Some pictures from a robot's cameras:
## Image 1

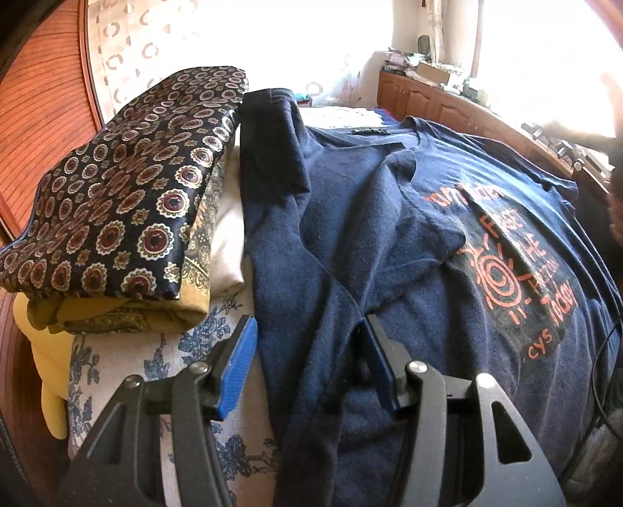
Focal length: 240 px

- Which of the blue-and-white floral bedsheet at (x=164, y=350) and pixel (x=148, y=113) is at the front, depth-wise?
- the blue-and-white floral bedsheet at (x=164, y=350)
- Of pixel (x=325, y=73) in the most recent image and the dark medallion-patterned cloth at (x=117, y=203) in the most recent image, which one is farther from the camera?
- pixel (x=325, y=73) in the most recent image
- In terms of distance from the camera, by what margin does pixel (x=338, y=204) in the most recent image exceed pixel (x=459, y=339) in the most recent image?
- around 7cm
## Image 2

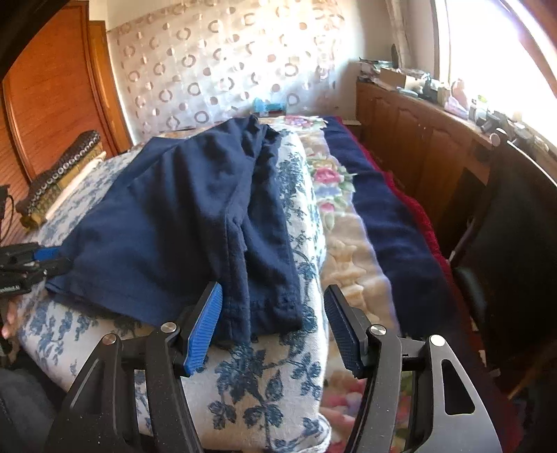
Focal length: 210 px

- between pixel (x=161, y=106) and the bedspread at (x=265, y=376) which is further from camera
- pixel (x=161, y=106)
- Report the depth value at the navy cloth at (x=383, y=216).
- around 55cm
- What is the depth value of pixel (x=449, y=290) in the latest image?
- around 35cm
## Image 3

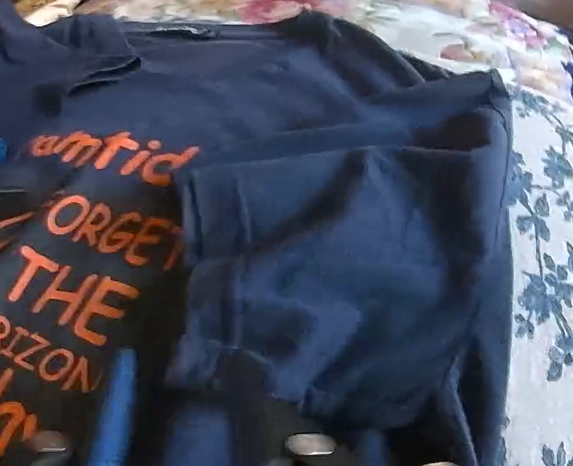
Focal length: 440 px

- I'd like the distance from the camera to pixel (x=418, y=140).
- around 22cm
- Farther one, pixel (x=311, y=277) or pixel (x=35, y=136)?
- pixel (x=35, y=136)
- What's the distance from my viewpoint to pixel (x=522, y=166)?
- around 23cm
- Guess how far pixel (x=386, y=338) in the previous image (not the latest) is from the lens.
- around 7cm
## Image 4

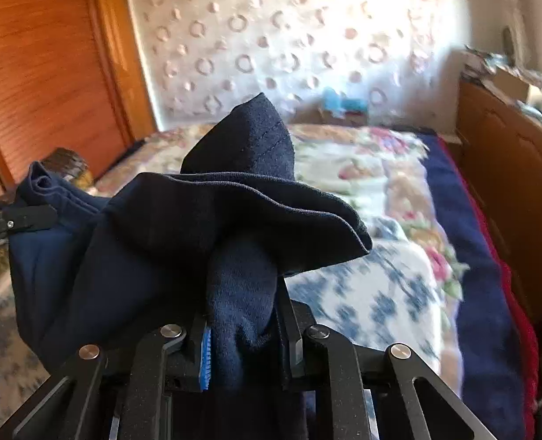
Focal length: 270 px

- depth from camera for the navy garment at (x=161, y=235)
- around 11cm
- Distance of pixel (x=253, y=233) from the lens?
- around 11cm
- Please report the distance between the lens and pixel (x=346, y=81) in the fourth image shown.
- around 166cm
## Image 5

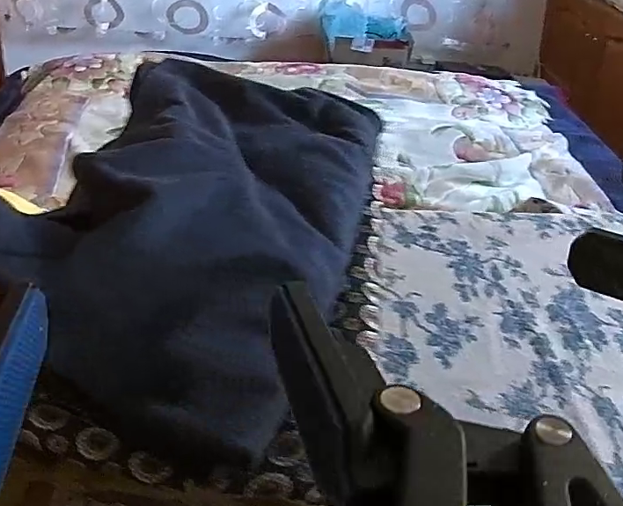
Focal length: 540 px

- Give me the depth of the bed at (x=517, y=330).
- around 36cm
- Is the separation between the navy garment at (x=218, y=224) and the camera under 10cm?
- no
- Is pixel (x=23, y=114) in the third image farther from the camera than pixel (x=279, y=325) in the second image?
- yes
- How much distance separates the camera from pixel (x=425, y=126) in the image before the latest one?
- around 167cm
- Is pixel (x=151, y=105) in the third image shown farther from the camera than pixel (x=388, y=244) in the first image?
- yes
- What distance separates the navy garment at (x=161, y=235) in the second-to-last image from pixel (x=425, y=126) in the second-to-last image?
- around 207cm
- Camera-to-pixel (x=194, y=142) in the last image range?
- around 26cm
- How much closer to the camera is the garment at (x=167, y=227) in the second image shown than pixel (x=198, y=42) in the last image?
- 175cm
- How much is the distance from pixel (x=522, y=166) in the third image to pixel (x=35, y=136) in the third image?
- around 29cm
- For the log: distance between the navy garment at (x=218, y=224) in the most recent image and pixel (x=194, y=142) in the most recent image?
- around 7cm
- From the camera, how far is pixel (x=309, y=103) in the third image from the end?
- around 24cm
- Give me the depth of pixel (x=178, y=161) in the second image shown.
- around 23cm
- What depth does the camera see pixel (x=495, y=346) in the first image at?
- around 11cm
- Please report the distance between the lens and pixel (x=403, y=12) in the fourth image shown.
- around 121cm
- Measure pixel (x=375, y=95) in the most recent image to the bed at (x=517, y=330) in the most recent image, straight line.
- around 100cm
